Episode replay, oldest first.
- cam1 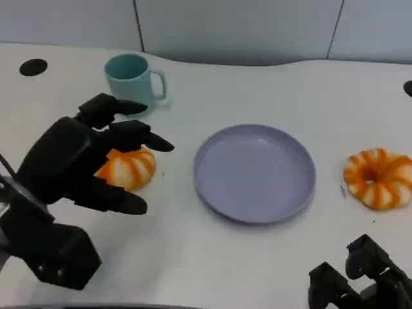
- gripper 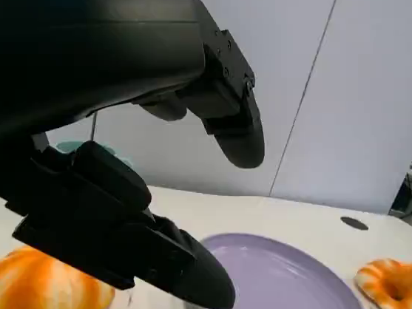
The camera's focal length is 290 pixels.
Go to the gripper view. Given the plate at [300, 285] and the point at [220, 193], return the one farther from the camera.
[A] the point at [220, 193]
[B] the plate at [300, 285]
[A] the point at [220, 193]

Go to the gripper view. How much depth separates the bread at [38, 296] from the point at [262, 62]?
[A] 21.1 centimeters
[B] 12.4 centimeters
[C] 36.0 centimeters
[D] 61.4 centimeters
[C] 36.0 centimeters

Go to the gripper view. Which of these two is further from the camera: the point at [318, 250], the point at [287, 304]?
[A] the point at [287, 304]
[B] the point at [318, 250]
[B] the point at [318, 250]

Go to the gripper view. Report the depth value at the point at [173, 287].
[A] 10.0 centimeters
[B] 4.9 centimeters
[A] 10.0 centimeters

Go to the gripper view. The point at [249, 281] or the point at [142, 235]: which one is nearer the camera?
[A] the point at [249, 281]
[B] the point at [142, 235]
[B] the point at [142, 235]

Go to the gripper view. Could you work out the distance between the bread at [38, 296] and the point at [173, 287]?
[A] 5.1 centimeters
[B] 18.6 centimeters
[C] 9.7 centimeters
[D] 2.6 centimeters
[B] 18.6 centimeters

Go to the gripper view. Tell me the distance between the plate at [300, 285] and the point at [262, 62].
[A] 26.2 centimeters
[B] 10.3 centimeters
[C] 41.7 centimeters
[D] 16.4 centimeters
[C] 41.7 centimeters

